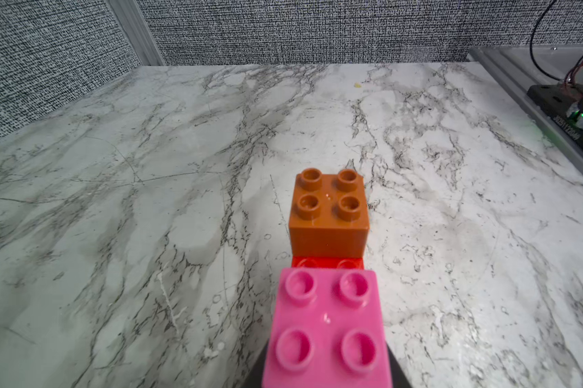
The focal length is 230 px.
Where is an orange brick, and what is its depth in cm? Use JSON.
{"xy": [328, 217], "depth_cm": 8.6}
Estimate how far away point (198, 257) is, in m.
0.158
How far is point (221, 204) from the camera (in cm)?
18.9
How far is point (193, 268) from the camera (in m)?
0.152
